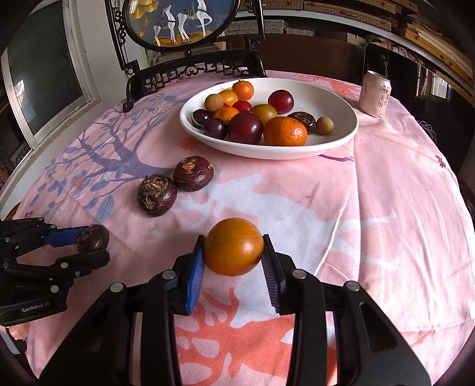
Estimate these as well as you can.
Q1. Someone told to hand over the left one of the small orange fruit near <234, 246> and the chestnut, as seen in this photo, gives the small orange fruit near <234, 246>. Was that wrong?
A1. yes

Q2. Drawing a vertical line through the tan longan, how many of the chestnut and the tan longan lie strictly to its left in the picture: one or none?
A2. one

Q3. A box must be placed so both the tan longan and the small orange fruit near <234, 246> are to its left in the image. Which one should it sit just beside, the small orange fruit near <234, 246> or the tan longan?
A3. the tan longan

